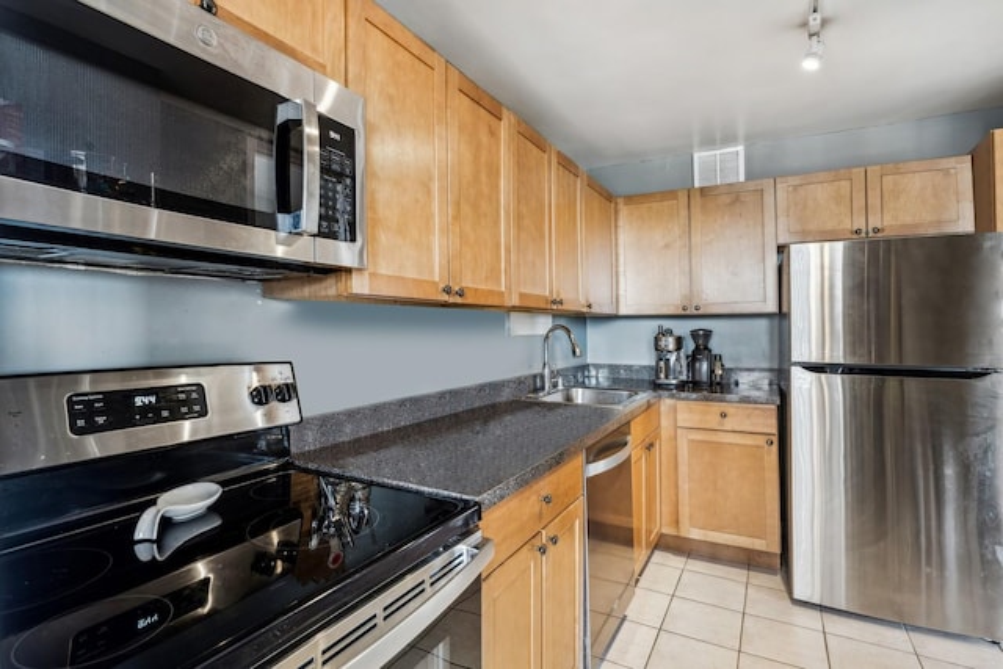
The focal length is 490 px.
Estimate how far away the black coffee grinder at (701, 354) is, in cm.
301.6
